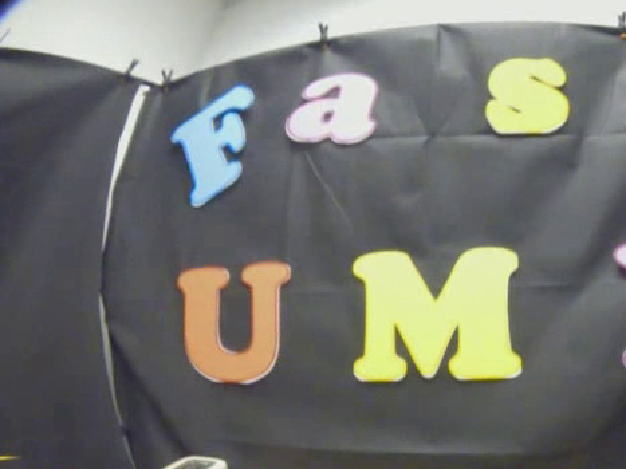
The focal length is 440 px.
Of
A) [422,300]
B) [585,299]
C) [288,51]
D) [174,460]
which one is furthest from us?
[288,51]

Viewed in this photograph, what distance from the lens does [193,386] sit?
100.3cm

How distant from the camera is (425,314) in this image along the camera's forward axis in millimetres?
814

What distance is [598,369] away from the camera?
0.62 meters

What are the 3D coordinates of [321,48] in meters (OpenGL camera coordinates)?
(-0.048, 0.658, -1.246)

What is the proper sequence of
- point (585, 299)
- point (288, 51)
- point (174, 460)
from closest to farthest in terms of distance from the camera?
point (585, 299) → point (174, 460) → point (288, 51)

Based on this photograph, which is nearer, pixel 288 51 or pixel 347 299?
pixel 347 299

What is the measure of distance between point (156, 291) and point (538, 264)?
0.98m

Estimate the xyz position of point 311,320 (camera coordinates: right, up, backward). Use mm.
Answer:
(-6, -206, -917)

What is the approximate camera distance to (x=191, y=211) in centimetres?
116.8

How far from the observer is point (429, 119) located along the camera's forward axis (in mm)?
986

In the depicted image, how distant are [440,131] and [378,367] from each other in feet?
2.02

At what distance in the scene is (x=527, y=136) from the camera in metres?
0.87

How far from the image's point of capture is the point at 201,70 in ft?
4.69

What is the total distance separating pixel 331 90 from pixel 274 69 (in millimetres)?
254

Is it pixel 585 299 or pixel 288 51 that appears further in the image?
pixel 288 51

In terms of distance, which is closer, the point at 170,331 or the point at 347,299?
the point at 347,299

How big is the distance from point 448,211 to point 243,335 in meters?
0.56

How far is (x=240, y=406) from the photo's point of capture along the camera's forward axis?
932 millimetres

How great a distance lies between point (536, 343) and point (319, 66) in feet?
3.48

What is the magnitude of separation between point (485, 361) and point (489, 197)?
0.39 metres

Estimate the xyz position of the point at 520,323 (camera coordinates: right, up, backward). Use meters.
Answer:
(0.390, -0.189, -0.723)

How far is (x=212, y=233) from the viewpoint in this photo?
1.11 metres
